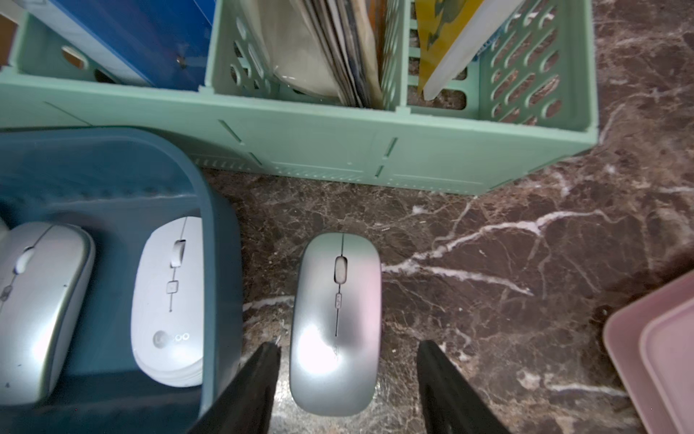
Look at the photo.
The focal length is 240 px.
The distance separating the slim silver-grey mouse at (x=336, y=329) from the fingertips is 0.057m.
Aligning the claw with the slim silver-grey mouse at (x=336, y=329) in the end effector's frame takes 0.006m left and 0.037m down.
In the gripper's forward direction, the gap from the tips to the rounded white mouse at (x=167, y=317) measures 0.038m.
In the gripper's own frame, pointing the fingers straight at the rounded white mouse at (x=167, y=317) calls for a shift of 0.104m left and 0.023m down.
